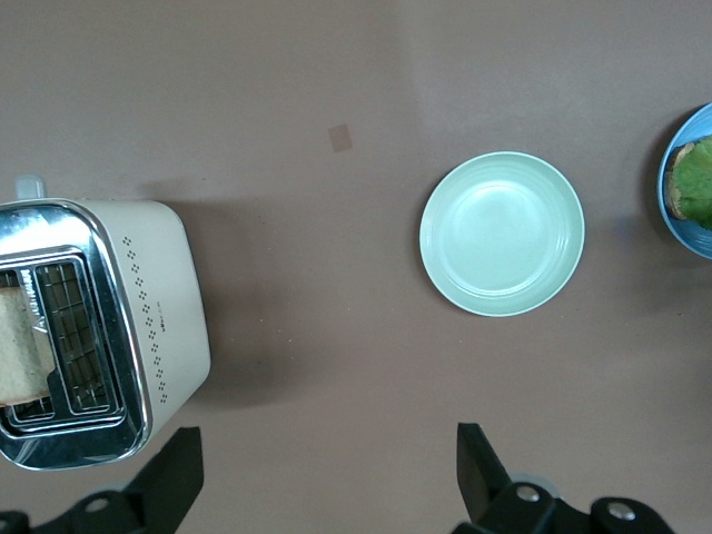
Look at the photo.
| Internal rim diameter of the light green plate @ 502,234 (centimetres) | 18.6 cm |
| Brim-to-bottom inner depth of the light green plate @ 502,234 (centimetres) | 1.3 cm |
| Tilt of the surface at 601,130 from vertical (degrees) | 90 deg |
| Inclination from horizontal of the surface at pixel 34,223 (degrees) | 5 deg |
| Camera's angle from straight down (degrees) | 9 deg |
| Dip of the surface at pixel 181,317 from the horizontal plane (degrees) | 90 deg |
